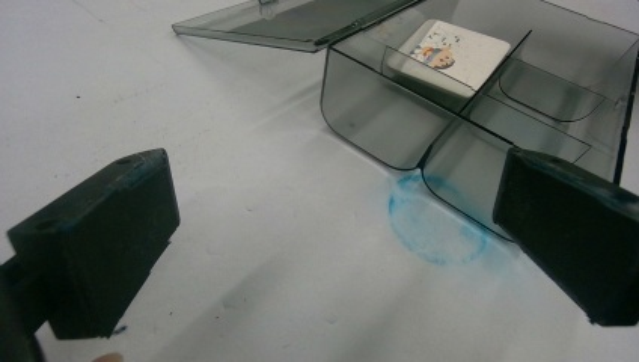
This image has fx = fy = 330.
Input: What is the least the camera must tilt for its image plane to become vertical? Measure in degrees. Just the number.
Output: 49
